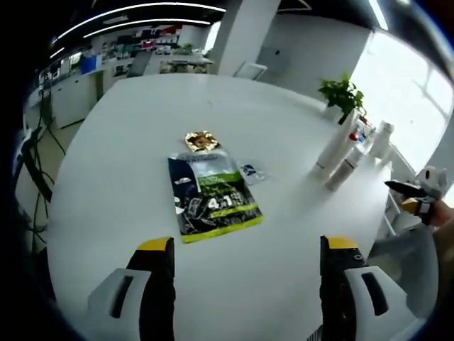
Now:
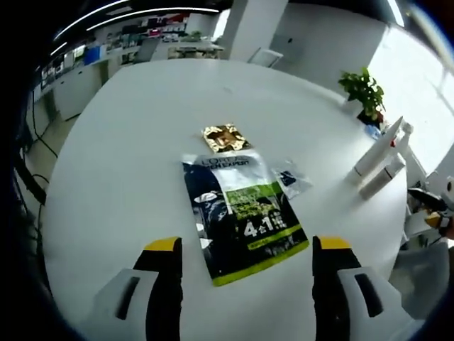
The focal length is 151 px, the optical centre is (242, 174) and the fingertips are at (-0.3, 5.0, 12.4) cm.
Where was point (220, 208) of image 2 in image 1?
[192, 188]
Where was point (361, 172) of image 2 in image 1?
[323, 165]
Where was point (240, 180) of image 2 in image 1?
[209, 170]
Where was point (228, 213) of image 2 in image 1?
[198, 191]
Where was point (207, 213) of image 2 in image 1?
[182, 191]
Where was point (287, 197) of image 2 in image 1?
[247, 183]
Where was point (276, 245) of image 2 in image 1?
[233, 216]
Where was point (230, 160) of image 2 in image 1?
[203, 157]
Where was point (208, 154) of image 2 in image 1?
[188, 152]
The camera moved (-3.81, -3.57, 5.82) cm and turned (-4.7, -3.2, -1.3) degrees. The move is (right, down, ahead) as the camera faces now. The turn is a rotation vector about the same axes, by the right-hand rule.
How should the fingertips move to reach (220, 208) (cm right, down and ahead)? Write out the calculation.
In image 1: (192, 188)
Lens distortion: small
With the camera's turn undone = (192, 188) rotated by (4.7, 3.2, 1.3) degrees = (201, 174)
Disparity in y = 174 - 208 = -34 px
Pixels from centre = 174 - 174 = 0 px
Depth = (focal length · move down - pixels from centre · move ahead) / disparity = (151 · (-3.57) - 0 · 5.82) / (-34) = (-539.07 - 0) / (-34) = -539.07 / (-34) = 15.9 cm
Right of the camera = (x - centre x) · depth / focal length = (220 - 242) · 15.9 / 151 = -2.3 cm
Down from the camera = (y - centre y) · depth / focal length = (208 - 174) · 15.9 / 151 = 3.6 cm
From the fingertips = (right, down, depth) - fingertips = (-2.3, 3.6, 15.9) - (-0.3, 5.0, 12.4) = (-2.0, -1.4, 3.5) cm
Is that point where the fingertips would close? no
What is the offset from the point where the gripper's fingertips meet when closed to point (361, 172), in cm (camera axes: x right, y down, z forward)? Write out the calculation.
In image 1: (323, 165)
Lens distortion: too large to triangulate
Depth ≈ 22.5 cm
Right of the camera ≈ 23.1 cm
Down from the camera ≈ -0.3 cm
From the fingertips = (right, down, depth) - fingertips = (23.1, -0.3, 22.5) - (-0.3, 5.0, 12.4) = (23.4, -5.3, 10.1) cm
Is that point where the fingertips would close? no
